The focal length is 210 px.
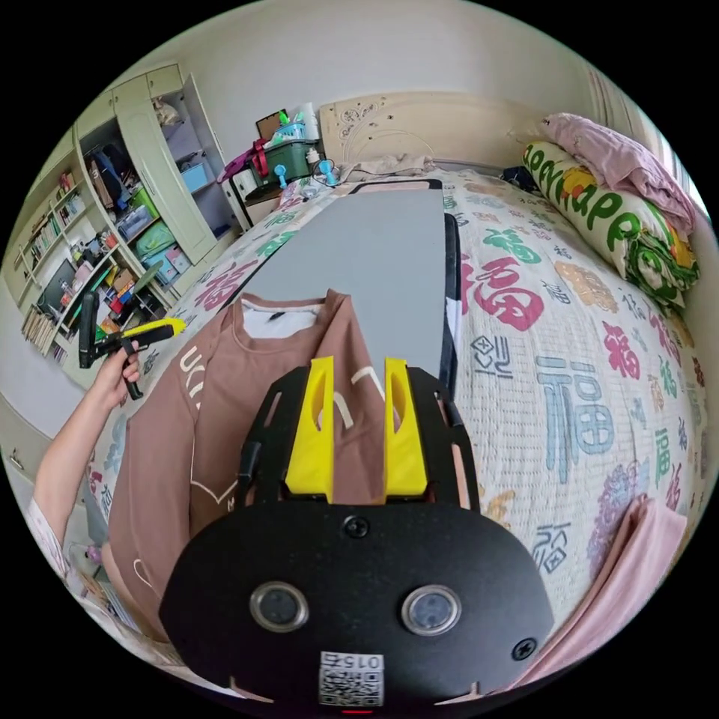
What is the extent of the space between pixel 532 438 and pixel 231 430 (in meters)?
0.478

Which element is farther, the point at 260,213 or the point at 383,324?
the point at 260,213

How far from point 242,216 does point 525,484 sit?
9.606 ft

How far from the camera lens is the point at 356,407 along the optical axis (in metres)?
0.276

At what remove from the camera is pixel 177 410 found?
1.138ft

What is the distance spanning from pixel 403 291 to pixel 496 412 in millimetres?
284

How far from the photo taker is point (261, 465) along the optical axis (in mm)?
65

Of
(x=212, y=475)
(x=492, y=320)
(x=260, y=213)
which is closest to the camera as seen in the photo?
(x=212, y=475)

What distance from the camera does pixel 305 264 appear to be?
21.76 inches

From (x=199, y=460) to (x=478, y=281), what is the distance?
2.188ft

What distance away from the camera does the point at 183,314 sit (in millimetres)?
649

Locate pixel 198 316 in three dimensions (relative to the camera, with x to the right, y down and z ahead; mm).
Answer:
(-527, -167, 588)

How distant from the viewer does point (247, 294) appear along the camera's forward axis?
488 mm

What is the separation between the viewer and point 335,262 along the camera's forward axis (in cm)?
52.3

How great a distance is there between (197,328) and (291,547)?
0.710m

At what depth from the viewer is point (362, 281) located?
1.483 feet

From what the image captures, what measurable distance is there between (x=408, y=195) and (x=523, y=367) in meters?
0.945

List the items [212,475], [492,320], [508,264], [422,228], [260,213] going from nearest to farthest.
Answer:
[212,475] < [492,320] < [508,264] < [422,228] < [260,213]

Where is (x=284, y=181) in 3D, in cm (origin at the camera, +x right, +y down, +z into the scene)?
(-67.1, -178.0, 150.8)

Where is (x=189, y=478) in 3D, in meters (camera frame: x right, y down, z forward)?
(-0.290, 0.198, 0.270)

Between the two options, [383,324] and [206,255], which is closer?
[383,324]

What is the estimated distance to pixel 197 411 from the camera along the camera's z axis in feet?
1.107
